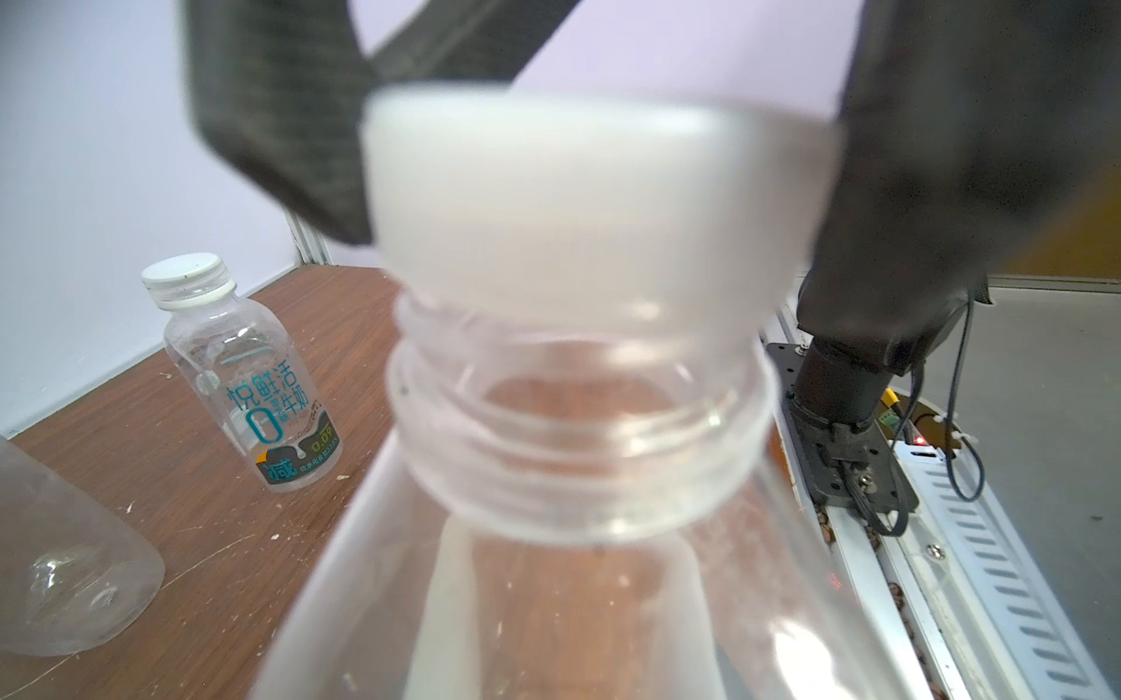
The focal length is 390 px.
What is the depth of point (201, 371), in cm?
24.9
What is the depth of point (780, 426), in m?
0.336
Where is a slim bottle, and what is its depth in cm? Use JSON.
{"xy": [227, 343], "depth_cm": 24.4}
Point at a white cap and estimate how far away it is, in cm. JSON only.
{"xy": [188, 280], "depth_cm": 22.0}
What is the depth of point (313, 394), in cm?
29.3
